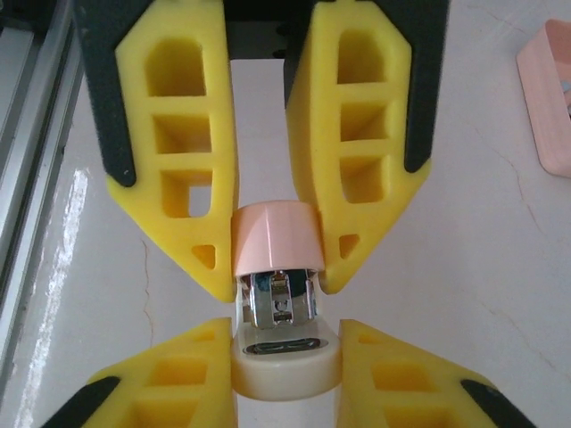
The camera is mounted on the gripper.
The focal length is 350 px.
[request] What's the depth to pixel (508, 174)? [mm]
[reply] 351 millimetres
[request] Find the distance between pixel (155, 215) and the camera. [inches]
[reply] 2.9 inches
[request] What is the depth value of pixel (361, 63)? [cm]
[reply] 7.6 centimetres
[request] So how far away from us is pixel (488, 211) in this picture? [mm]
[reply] 330 millimetres
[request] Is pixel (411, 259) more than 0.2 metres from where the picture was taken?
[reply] Yes
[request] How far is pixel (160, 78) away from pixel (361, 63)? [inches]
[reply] 1.7 inches
